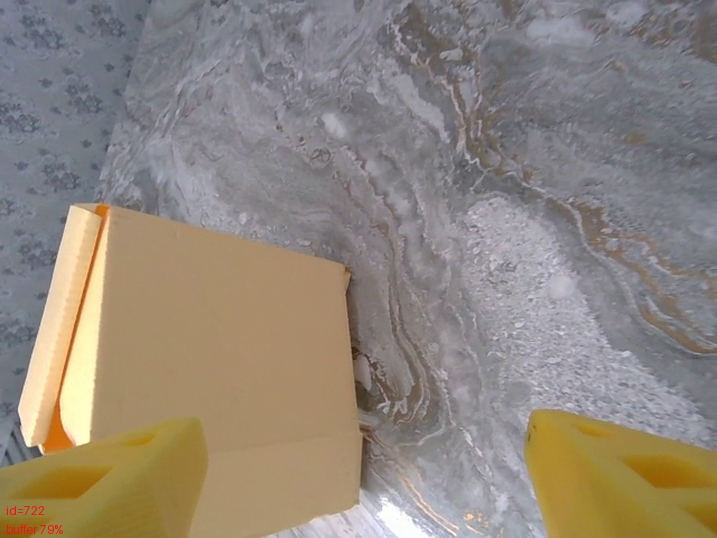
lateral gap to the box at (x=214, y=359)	left: 2.6 inches
